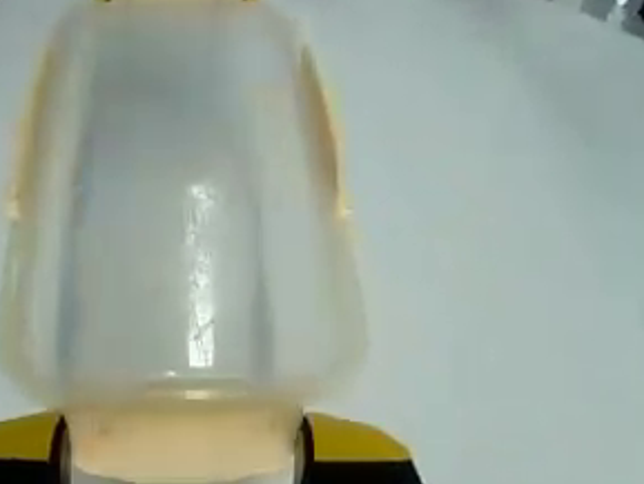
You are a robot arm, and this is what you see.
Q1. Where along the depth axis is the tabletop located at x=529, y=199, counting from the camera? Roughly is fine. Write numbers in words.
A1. Three hundred sixty-four millimetres.

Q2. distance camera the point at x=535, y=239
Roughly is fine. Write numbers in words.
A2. Three hundred forty-six millimetres.

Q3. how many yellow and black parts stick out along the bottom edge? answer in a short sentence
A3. there are two of them, one on each side.

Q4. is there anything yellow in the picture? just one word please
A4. yes

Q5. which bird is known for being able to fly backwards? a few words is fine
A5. the hummingbird

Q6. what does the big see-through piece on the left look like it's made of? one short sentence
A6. it looks like it's made of clear, soft plastic or rubber.

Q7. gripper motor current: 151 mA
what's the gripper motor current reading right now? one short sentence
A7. the gripper motor current is 151 mA.

